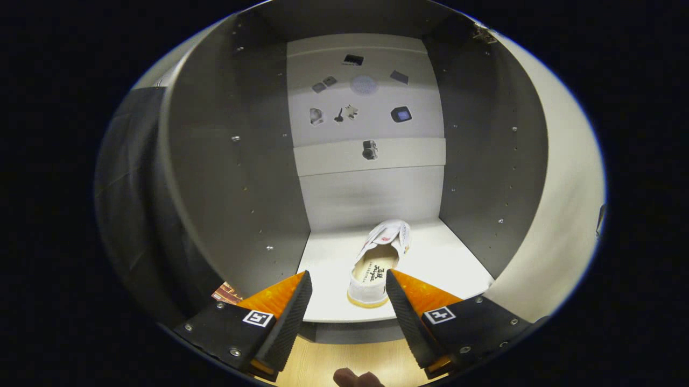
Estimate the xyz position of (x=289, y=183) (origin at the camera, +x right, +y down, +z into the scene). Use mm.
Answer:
(-116, -39, 328)

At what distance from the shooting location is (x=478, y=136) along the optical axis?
224mm

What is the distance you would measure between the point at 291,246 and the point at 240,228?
5.95 inches

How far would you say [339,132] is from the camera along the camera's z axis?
1.146 feet

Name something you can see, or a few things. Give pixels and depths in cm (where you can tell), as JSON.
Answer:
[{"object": "pale bottom shelf", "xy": [329, 258], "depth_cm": 34.0}, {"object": "back panel", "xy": [371, 107], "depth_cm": 32.7}, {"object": "shoe cabinet", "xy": [371, 196], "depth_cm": 40.9}, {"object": "single white shoe", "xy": [377, 263]}, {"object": "pale panel", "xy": [560, 204]}, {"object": "wooden floor", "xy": [350, 363]}]

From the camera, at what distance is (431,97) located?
0.308 metres

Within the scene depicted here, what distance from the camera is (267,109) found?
0.749 feet

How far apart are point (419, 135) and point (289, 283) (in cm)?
39.1

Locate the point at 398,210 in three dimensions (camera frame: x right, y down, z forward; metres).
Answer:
(0.124, 0.028, 0.426)

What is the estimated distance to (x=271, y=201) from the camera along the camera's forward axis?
24.8 cm

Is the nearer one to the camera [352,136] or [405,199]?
[352,136]

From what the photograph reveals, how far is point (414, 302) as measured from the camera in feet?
0.280

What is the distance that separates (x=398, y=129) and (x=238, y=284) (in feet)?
1.355

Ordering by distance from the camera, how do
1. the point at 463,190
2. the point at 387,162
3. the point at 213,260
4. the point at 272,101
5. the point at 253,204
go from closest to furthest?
the point at 213,260 → the point at 253,204 → the point at 272,101 → the point at 463,190 → the point at 387,162

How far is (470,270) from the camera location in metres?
0.240

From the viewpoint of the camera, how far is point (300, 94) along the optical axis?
0.310m

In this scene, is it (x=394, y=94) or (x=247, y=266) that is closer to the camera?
(x=247, y=266)

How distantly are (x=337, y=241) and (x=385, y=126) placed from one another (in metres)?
0.312
